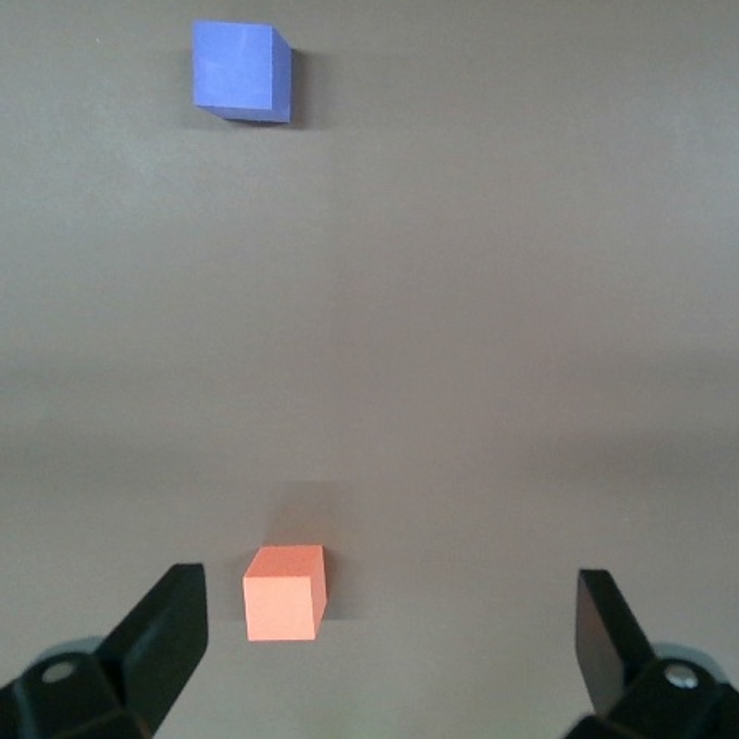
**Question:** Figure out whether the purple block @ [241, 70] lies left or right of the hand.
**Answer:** left

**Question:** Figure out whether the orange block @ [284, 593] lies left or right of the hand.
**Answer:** left

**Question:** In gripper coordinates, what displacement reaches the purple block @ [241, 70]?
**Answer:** left: 13.3cm, up: 23.2cm, forward: 33.4cm

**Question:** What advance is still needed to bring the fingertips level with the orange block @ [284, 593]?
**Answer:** 37.0cm

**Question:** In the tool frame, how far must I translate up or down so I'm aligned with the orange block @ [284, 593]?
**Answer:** down: 19.8cm

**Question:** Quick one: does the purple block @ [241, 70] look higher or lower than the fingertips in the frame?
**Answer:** higher

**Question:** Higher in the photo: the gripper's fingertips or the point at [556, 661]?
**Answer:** the gripper's fingertips

